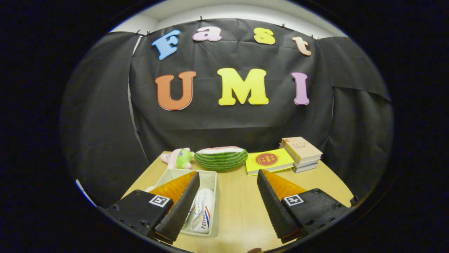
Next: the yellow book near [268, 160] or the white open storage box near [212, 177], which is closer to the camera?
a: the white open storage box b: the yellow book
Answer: a
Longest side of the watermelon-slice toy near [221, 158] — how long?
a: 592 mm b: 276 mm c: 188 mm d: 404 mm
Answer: b
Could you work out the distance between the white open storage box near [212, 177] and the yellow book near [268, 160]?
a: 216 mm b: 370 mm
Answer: b
